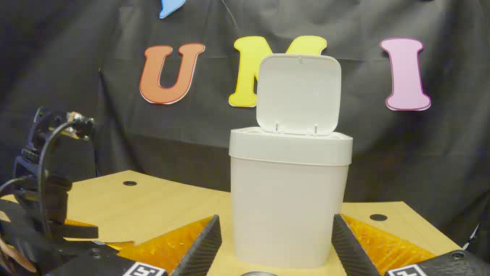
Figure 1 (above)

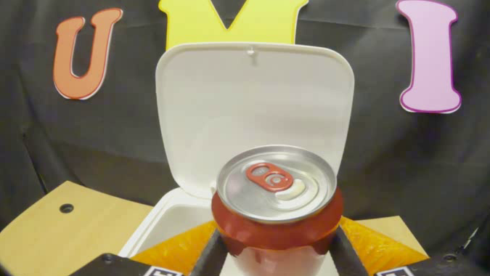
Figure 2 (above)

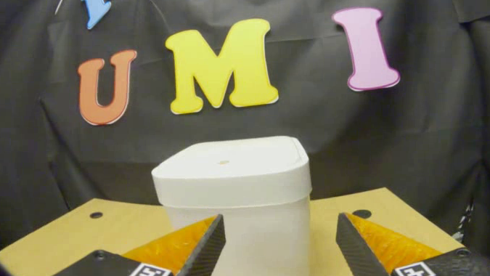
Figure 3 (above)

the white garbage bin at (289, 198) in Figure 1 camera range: 35 centimetres.
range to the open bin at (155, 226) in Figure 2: 22 centimetres.
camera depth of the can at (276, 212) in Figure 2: 10 centimetres.
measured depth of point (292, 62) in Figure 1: 49 centimetres.
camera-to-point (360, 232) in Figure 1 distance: 11 centimetres.
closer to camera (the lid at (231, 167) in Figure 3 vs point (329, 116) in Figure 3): The lid at (231, 167) in Figure 3.
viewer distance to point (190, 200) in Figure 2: 27 centimetres.
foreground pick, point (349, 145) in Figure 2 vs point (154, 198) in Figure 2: Point (349, 145) in Figure 2.
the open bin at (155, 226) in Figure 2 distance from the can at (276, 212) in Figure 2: 18 centimetres.
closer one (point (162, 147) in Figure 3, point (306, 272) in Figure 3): Point (306, 272) in Figure 3.
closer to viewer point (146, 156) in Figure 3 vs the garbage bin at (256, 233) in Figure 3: The garbage bin at (256, 233) in Figure 3.
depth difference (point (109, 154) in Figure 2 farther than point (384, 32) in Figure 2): 22 centimetres.
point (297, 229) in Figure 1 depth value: 36 centimetres.
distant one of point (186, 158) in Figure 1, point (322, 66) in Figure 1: Point (186, 158) in Figure 1.
